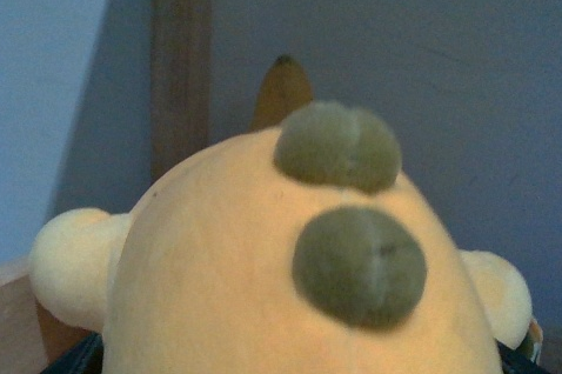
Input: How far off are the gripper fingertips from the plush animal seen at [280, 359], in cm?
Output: 3.6 cm
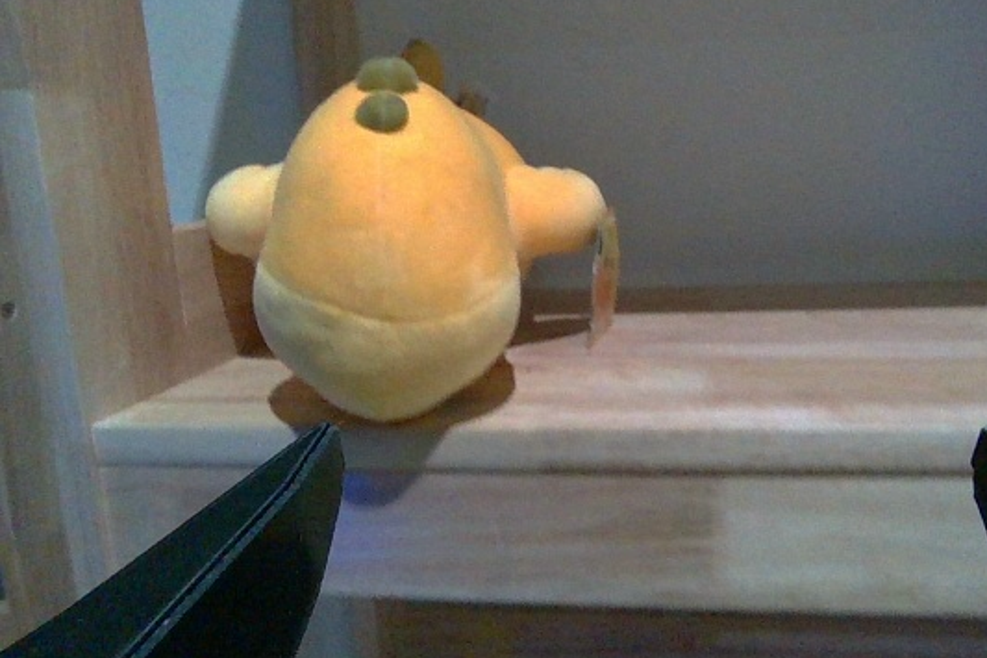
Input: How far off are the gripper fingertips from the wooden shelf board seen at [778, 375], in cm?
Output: 22.7 cm
